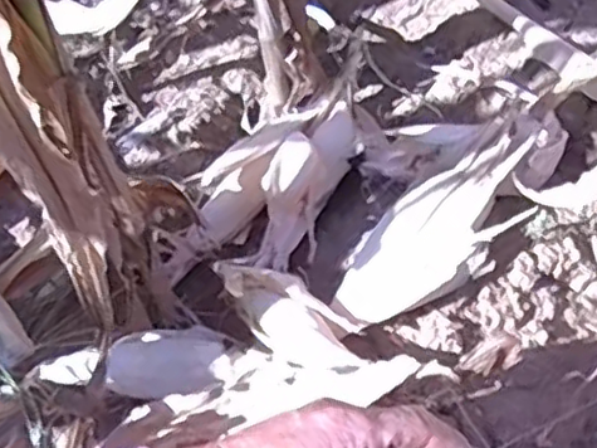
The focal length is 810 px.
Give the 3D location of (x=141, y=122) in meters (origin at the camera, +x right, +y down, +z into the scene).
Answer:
(-0.203, -0.131, 1.053)

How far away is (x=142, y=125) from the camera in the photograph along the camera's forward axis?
1049mm

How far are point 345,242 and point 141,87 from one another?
361 mm

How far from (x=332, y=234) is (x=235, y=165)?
14.4 centimetres

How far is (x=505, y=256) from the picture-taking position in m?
0.862

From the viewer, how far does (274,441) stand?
13.81 inches

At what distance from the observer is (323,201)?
98.2 cm

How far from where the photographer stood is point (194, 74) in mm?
1129

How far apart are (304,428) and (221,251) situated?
647 millimetres

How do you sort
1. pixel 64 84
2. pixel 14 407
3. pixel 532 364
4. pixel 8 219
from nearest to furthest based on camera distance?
pixel 64 84 < pixel 14 407 < pixel 532 364 < pixel 8 219

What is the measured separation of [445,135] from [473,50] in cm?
20.9

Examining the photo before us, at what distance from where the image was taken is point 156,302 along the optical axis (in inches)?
35.78

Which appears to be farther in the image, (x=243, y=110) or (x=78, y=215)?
(x=243, y=110)

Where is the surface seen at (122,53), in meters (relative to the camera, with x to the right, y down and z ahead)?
(-0.228, -0.221, 1.059)

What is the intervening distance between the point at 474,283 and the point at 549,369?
0.123m

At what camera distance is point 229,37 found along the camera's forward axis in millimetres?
1144

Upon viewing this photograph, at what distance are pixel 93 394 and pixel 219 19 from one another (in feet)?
1.931

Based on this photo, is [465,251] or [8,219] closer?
[465,251]

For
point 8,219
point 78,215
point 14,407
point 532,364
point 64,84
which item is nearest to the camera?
point 64,84

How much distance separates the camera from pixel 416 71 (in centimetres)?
111.7

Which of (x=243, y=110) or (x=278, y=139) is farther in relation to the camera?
(x=243, y=110)

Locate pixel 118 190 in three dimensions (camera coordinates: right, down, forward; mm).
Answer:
(-164, -30, 743)

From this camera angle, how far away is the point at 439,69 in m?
1.082
